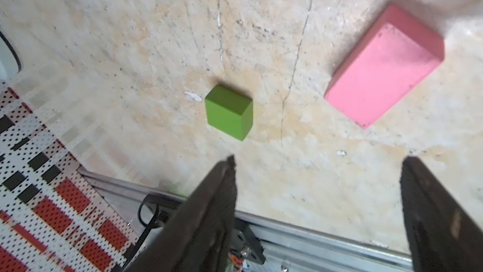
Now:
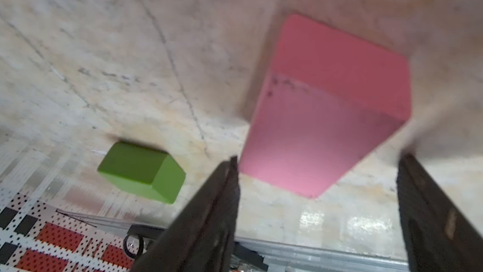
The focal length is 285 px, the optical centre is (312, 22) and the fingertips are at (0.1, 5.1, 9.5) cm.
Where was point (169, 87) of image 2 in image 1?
[292, 41]
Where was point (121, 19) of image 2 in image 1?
out of view
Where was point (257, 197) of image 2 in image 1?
[299, 156]
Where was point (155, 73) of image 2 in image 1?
[289, 30]
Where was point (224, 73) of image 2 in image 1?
[334, 36]
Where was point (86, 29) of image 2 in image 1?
out of view
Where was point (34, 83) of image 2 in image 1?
[193, 26]
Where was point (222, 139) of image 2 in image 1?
[304, 90]
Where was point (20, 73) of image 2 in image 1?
[189, 17]
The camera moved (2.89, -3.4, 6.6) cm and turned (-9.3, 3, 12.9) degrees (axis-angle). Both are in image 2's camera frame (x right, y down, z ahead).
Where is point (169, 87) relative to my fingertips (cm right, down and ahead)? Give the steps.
Match in image 1: (292, 41)
Lens distortion: small
Corrected for the turn = (292, 41) rotated by (9.3, -3, -12.9) degrees = (277, 1)
Disparity in x = 277 - 169 = 108 px
Pixels from centre = 277 - 312 = -35 px
Depth = (focal length * move right - pixels from centre * move ahead) / disparity = (285 * 2.89 - (-35) * 6.6) / 108 = (823.65 - (-231)) / 108 = 1054.65 / 108 = 9.8 cm
Right of the camera = (x - centre x) * depth / focal length = (169 - 312) * 9.8 / 285 = -4.9 cm
Down from the camera = (y - centre y) * depth / focal length = (87 - 22) * 9.8 / 285 = 2.2 cm
Offset = (right, down, depth) - fingertips = (-4.9, 2.2, 9.8) - (0.1, 5.1, 9.5) = (-5.0, -2.9, 0.3) cm
Is that point where the fingertips would close? no
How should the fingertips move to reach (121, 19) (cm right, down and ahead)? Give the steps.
Match in image 1: out of view, so can't triangulate
Depth by eye: about 7.8 cm
Right of the camera = (x - centre x) * depth / focal length = (121 - 312) * 7.8 / 285 = -5.2 cm
Down from the camera = (y - centre y) * depth / focal length = (19 - 22) * 7.8 / 285 = -0.1 cm
Offset = (right, down, depth) - fingertips = (-5.2, -0.1, 7.8) - (0.1, 5.1, 9.5) = (-5.3, -5.2, -1.7) cm
Is that point where the fingertips would close? no
